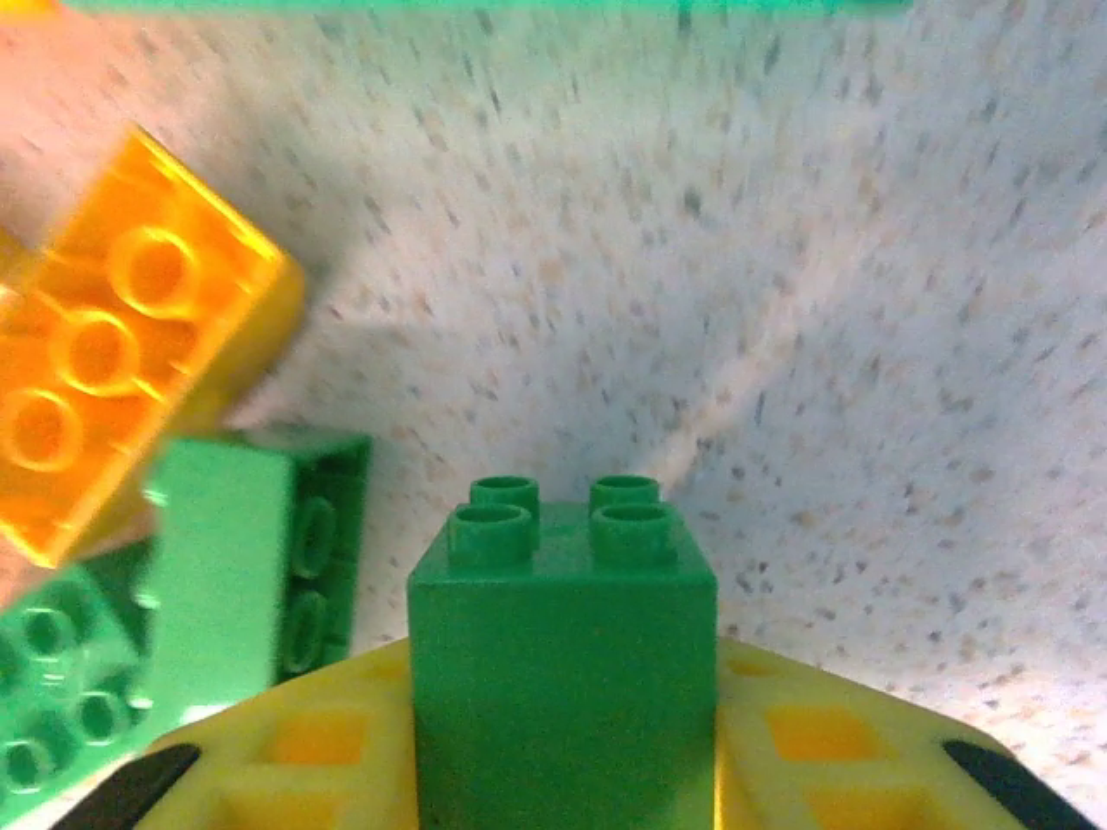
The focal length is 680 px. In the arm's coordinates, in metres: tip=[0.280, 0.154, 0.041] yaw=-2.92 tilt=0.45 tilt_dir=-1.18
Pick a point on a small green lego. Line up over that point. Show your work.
Small green lego: pixel (563, 657)
Going straight down, the gripper lands at: (566, 673)
Gap right in the picture ≈ 0.001 m
Gap up in the picture ≈ 0.010 m
Picture right, in the arm's axes = (cos(yaw), sin(yaw)) = (cos(-2.92), sin(-2.92)) = (-0.976, -0.220)
Picture up, in the arm's axes = (-sin(yaw), cos(yaw)) = (0.220, -0.976)
Move = gap right × picture right + gap up × picture up = 0.001 × (-0.976, -0.220) + 0.010 × (0.220, -0.976) = (0.001, -0.010) m
Goal = tip + move = (0.280, 0.154) + (0.001, -0.010) = (0.281, 0.144) m
Length of the move = √(0.001² + (-0.010)²) = 0.010 m
Lined up to begin with (within 0.02 m)? 0.010 < 0.02, so yes
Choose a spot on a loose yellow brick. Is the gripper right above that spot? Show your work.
Loose yellow brick: pixel (121, 355)
Going straight down, the gripper lands at: (566, 673)
Gap right in the picture ≈ -0.072 m
Gap up in the picture ≈ 0.045 m
Picture right, in the arm's axes = (cos(yaw), sin(yaw)) = (cos(-2.92), sin(-2.92)) = (-0.976, -0.220)
Picture up, in the arm's axes = (-sin(yaw), cos(yaw)) = (0.220, -0.976)
Move = gap right × picture right + gap up × picture up = -0.072 × (-0.976, -0.220) + 0.045 × (0.220, -0.976) = (0.080, -0.028) m
Goal = tip + move = (0.280, 0.154) + (0.080, -0.028) = (0.360, 0.126) m
Length of the move = √(0.080² + (-0.028)²) = 0.085 m
Lined up (within 0.02 m)? 0.085 ≥ 0.02, so no
